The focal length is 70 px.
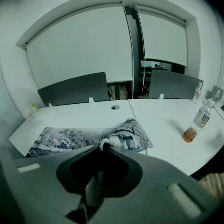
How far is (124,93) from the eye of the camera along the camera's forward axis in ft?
4.428

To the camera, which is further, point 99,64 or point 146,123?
point 99,64

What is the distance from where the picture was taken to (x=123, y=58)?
54.0 centimetres

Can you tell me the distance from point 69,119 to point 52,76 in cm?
61.3

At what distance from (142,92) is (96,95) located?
580 mm

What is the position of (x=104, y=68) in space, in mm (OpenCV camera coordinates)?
(-58, -415, 582)

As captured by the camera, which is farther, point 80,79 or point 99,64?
point 99,64

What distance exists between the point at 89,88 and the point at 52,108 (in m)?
0.508

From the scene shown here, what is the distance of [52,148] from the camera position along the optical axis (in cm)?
24.8

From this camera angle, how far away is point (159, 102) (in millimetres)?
539

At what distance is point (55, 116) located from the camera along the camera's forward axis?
47.6 centimetres

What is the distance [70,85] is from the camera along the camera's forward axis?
492 mm

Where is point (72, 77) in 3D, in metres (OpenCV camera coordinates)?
(-0.410, -0.373, 0.601)

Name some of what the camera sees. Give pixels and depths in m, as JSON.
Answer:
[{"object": "desk mat", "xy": [67, 139], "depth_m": 0.303}]

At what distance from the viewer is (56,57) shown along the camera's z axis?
0.453 meters

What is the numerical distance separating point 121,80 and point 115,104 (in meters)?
0.281

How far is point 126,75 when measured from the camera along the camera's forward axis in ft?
2.056

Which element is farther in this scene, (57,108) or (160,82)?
(57,108)
